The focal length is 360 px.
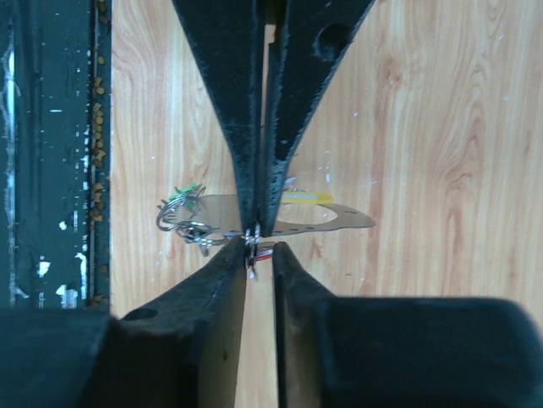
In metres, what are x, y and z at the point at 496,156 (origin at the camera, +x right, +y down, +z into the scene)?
(0.250, -0.052, 0.400)

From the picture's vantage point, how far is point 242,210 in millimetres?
126

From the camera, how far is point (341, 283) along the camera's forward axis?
1.274ft

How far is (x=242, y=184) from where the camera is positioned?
0.382ft

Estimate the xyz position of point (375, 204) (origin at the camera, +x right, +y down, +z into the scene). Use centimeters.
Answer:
(11.0, 0.0, 38.4)

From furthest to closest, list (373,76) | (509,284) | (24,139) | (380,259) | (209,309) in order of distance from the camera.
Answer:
(509,284), (380,259), (373,76), (24,139), (209,309)

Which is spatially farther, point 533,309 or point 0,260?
point 533,309

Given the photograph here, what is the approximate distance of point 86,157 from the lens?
1.108 ft

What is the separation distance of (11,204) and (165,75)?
0.601 ft

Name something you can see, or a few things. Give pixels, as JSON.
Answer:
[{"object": "keyring", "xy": [190, 228]}, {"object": "small silver ring", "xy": [252, 242]}]

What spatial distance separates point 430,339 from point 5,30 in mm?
405

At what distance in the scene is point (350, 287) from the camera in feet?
1.281

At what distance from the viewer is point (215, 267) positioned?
11.2 cm

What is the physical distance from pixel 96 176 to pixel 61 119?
0.193 feet

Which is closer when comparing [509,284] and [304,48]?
[304,48]

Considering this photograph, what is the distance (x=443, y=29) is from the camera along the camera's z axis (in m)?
0.374

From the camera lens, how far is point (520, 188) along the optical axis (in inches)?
16.08

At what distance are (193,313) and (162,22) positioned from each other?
0.331m
